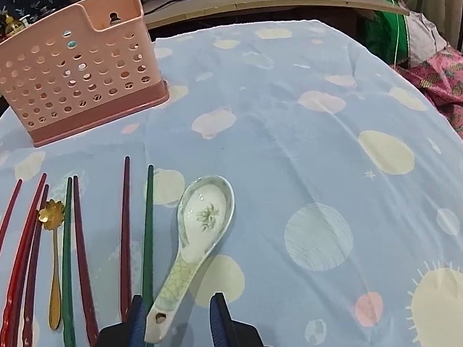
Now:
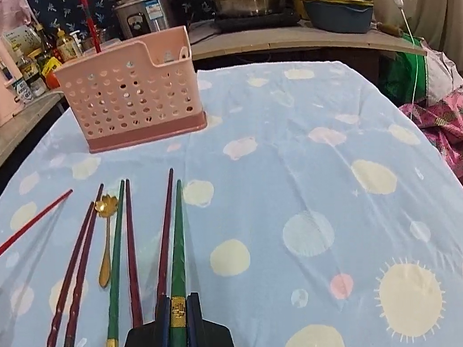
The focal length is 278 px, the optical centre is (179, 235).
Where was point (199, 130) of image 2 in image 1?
[161, 105]
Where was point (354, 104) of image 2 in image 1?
[344, 65]
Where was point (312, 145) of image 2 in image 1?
[305, 114]
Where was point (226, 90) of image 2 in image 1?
[190, 56]
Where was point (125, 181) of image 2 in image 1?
[72, 178]
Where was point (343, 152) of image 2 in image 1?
[345, 121]
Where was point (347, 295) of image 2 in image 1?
[376, 321]
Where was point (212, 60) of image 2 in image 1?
[171, 27]
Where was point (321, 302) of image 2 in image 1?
[343, 334]
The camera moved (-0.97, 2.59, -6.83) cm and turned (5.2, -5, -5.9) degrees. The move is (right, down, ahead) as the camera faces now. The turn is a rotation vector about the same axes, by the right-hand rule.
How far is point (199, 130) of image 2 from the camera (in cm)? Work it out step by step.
Match in image 1: (161, 105)
Lens distortion: too large to triangulate
Estimated depth ≈ 36.0 cm
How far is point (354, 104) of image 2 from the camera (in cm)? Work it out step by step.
Match in image 1: (344, 65)
Lens distortion: too large to triangulate
Estimated depth ≈ 32.6 cm
